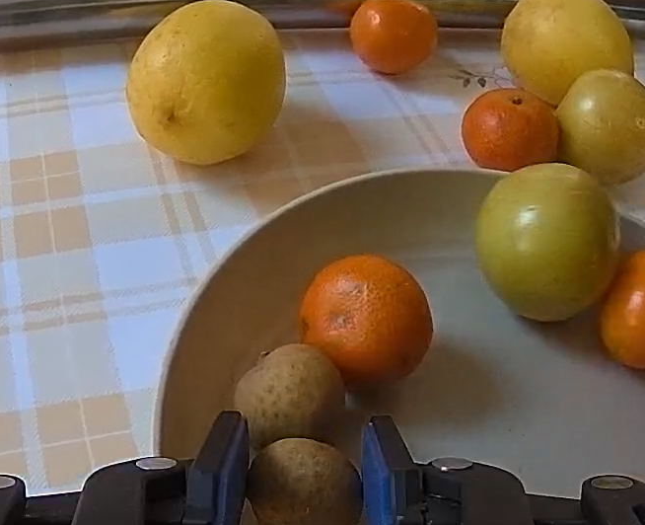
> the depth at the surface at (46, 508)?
approximately 0.092 m
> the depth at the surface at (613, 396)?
approximately 0.215 m
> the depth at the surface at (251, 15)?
approximately 0.249 m
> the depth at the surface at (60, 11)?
approximately 0.283 m
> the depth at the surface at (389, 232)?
approximately 0.230 m
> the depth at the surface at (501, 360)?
approximately 0.217 m
